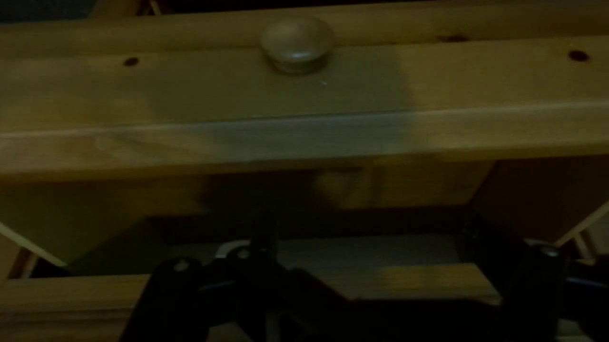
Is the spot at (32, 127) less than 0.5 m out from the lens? Yes.
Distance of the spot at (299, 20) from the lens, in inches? 8.8 in.
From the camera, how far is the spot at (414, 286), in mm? 295 mm.
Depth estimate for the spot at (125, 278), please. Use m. 0.312 m.
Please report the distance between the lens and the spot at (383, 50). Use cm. 22.8 cm.
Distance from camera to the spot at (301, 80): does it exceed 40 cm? No.
